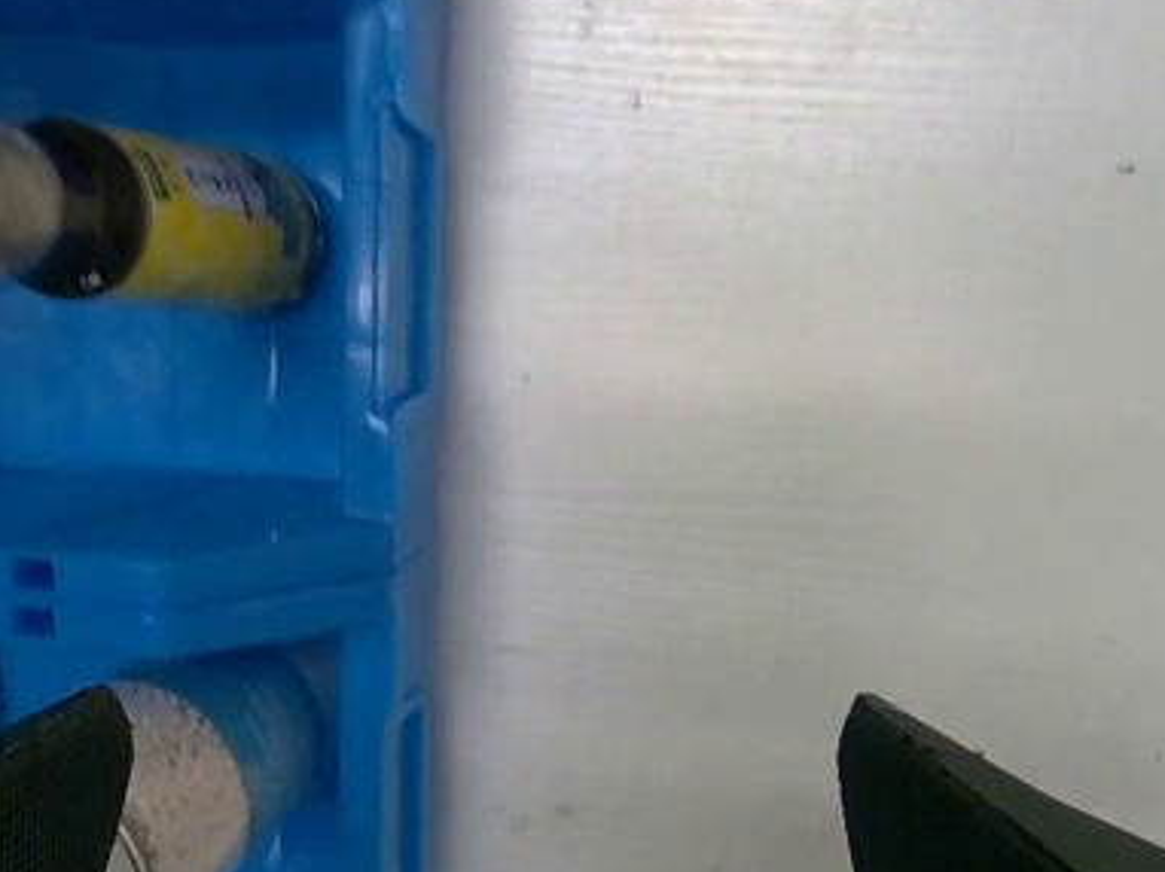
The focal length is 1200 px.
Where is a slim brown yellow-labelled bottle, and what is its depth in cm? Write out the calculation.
Pixel: (74, 208)
Endpoints: (64, 298), (91, 126)
Span in the image = √((91 - 64)² + (298 - 126)²) = 174 px
Real span ≈ 3.6 cm
Depth = focal length × real span / span in the image = 1200 × 3.6 / 174 = 24.8 cm
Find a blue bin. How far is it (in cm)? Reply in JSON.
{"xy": [86, 489], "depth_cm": 34.2}
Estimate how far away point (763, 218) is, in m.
0.32
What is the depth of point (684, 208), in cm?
32.5
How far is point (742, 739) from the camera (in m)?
0.35
